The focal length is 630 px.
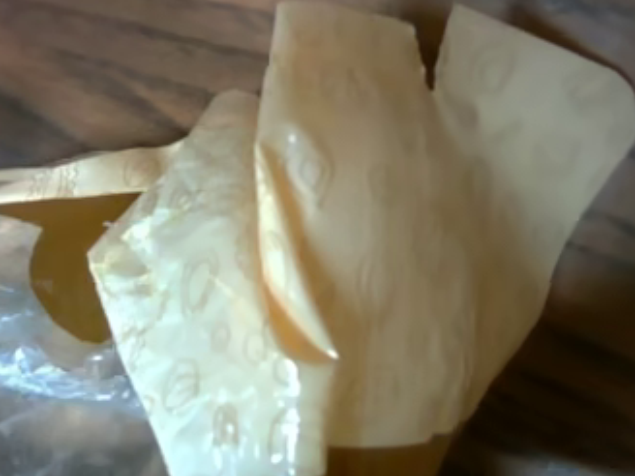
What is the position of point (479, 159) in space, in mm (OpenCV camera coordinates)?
(21, -10, 80)

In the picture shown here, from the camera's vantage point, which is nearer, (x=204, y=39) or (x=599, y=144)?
(x=599, y=144)

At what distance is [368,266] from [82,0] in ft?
0.247

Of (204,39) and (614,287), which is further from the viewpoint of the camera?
(204,39)

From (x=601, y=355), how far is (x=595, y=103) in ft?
0.109

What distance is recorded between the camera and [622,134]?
74mm

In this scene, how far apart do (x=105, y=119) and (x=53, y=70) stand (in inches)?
0.58

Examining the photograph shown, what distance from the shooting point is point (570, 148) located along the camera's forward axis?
0.252ft

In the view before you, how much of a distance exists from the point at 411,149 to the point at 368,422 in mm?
33

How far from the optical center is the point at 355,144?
73mm

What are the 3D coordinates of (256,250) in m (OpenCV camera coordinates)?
(-0.007, 0.001, 0.073)

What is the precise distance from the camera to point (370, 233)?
0.235ft

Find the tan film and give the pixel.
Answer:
[370, 279]

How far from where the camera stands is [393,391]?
0.070 metres

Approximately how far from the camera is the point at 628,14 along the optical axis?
71 mm

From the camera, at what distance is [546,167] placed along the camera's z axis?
7.8 centimetres

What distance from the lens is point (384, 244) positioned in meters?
0.072

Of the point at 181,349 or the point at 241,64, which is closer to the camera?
the point at 181,349
